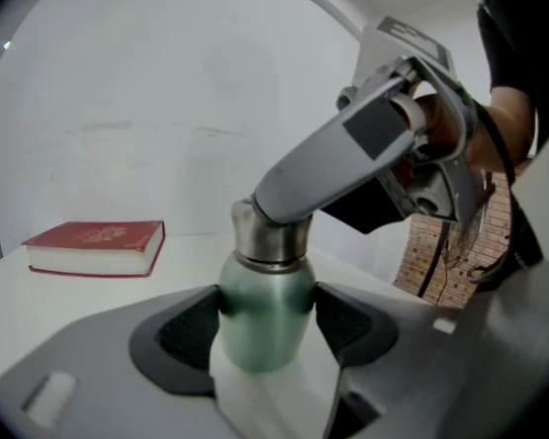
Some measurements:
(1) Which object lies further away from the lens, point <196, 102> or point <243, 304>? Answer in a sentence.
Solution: I'd go with point <196, 102>.
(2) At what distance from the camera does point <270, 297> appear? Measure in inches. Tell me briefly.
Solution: 3.6 inches from the camera.
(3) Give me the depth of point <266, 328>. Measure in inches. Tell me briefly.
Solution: Maybe 3.7 inches.
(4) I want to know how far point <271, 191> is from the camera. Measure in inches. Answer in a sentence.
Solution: That's 2.4 inches.
